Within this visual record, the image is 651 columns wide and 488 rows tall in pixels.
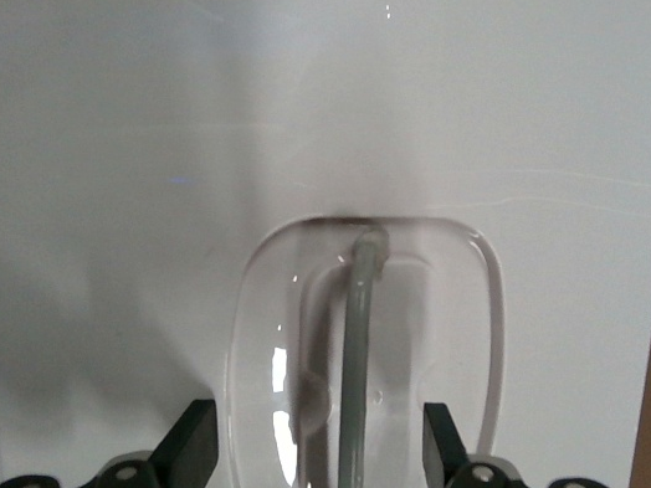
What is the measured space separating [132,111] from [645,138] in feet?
0.561

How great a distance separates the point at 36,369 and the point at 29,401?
0.034 ft

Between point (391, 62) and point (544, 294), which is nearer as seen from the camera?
point (391, 62)

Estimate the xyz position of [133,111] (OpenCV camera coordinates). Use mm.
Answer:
(-51, -35, 132)

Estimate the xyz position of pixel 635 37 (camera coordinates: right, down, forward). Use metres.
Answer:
(0.106, -0.070, 0.160)

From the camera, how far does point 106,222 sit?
0.136m

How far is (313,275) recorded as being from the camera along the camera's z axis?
15.2 centimetres

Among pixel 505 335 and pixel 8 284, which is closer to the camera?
pixel 8 284

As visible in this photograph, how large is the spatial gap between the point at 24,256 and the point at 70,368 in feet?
0.113

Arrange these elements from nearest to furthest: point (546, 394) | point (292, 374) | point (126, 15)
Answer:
point (126, 15)
point (292, 374)
point (546, 394)

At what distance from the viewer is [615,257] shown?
17.5 cm

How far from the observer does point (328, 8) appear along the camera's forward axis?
137 millimetres

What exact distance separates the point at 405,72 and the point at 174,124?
69mm

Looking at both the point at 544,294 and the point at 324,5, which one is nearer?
the point at 324,5

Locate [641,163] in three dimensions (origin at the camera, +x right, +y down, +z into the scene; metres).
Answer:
(0.116, -0.030, 0.170)

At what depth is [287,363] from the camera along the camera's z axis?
0.512ft

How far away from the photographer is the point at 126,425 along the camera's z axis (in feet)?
0.487

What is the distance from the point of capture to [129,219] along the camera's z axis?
13.7cm

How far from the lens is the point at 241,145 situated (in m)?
0.139

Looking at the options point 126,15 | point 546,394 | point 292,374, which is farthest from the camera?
point 546,394

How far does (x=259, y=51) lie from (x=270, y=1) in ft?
0.044

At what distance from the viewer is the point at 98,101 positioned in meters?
0.130

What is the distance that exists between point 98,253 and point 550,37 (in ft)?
0.503
